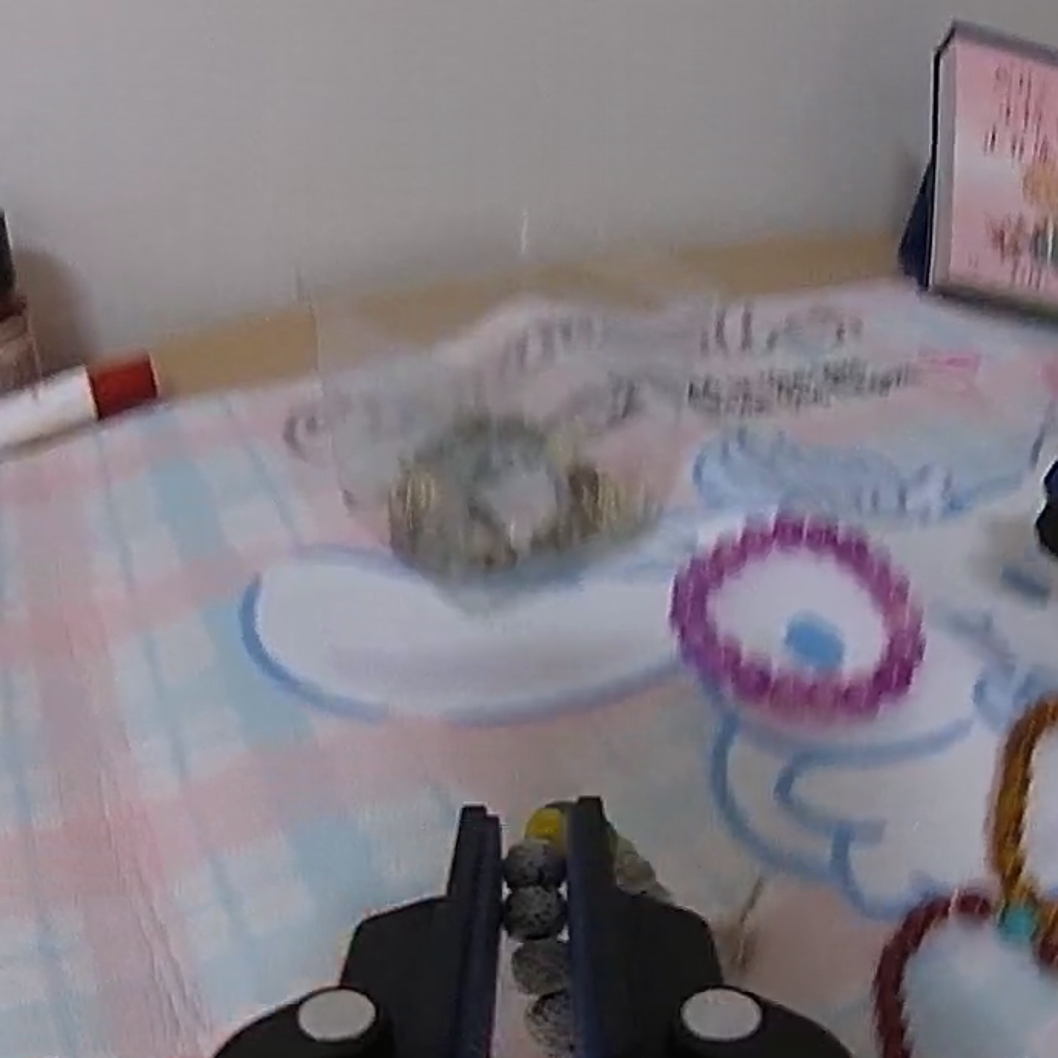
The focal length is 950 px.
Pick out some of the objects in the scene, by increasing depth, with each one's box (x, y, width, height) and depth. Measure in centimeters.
- purple bead bracelet: [670, 514, 256, 208]; 23.6 cm
- clear plastic bag: [310, 260, 404, 343]; 33.1 cm

